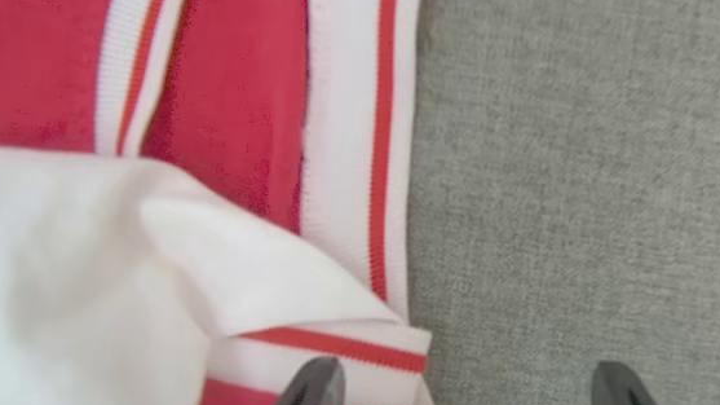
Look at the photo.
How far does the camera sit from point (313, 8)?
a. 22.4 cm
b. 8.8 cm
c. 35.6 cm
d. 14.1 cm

d. 14.1 cm

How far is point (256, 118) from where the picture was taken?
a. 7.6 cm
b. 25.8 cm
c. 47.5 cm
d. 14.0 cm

d. 14.0 cm

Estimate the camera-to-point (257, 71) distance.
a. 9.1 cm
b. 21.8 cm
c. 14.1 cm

c. 14.1 cm

